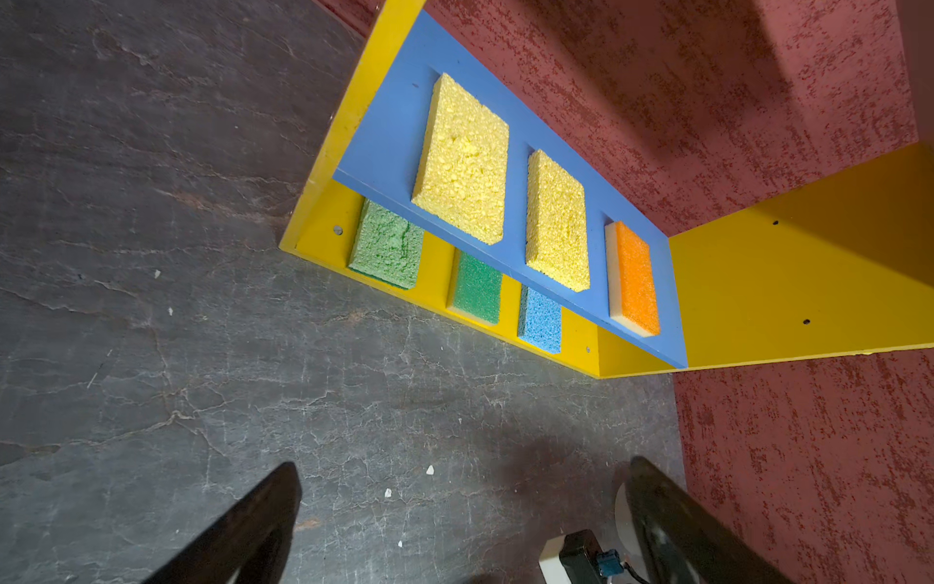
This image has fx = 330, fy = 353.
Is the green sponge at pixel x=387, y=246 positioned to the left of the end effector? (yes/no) Yes
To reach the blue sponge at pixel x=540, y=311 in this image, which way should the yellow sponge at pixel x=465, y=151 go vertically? Down
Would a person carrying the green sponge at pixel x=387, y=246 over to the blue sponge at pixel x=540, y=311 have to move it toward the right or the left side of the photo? Right
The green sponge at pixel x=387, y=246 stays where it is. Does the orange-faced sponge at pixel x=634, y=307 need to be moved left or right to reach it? Left
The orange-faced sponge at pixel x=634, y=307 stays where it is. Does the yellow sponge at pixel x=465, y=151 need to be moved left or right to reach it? Right
